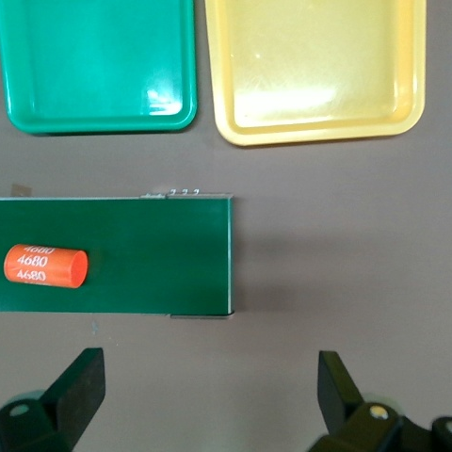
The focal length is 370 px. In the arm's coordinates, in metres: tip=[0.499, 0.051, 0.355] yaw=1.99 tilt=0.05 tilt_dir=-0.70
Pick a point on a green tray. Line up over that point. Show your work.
Green tray: pixel (157, 251)
Spot straight below the gripper: (239, 235)
Gap right in the image ≈ -0.101 m
Gap up in the image ≈ -0.011 m
Image right, in the arm's axes = (cos(yaw), sin(yaw)) = (cos(1.99), sin(1.99)) = (-0.407, 0.913)
Image up, in the arm's axes = (-sin(yaw), cos(yaw)) = (-0.913, -0.407)
Move = gap right × image right + gap up × image up = -0.101 × (-0.407, 0.913) + (-0.011) × (-0.913, -0.407) = (0.051, -0.088) m
New position = tip + move = (0.499, 0.051) + (0.051, -0.088) = (0.550, -0.037) m
Distance to move = √(0.051² + (-0.088)²) = 0.102 m
Lined up to begin with (within 0.02 m)? 0.102 ≥ 0.02, so no
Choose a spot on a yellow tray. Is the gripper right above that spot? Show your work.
Yellow tray: pixel (306, 70)
Spot straight below the gripper: (239, 235)
Gap right in the image ≈ 0.090 m
Gap up in the image ≈ 0.221 m
Image right, in the arm's axes = (cos(yaw), sin(yaw)) = (cos(1.99), sin(1.99)) = (-0.407, 0.913)
Image up, in the arm's axes = (-sin(yaw), cos(yaw)) = (-0.913, -0.407)
Move = gap right × image right + gap up × image up = 0.090 × (-0.407, 0.913) + 0.221 × (-0.913, -0.407) = (-0.238, -0.008) m
New position = tip + move = (0.499, 0.051) + (-0.238, -0.008) = (0.261, 0.043) m
Distance to move = √((-0.238)² + (-0.008)²) = 0.238 m
Lined up (within 0.02 m)? 0.238 ≥ 0.02, so no
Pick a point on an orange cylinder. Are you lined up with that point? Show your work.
Orange cylinder: pixel (30, 264)
Spot straight below the gripper: (239, 235)
Gap right in the image ≈ -0.250 m
Gap up in the image ≈ -0.020 m
Image right, in the arm's axes = (cos(yaw), sin(yaw)) = (cos(1.99), sin(1.99)) = (-0.407, 0.913)
Image up, in the arm's axes = (-sin(yaw), cos(yaw)) = (-0.913, -0.407)
Move = gap right × image right + gap up × image up = -0.250 × (-0.407, 0.913) + (-0.020) × (-0.913, -0.407) = (0.120, -0.220) m
New position = tip + move = (0.499, 0.051) + (0.120, -0.220) = (0.619, -0.169) m
Distance to move = √(0.120² + (-0.220)²) = 0.251 m
Lined up (within 0.02 m)? 0.251 ≥ 0.02, so no
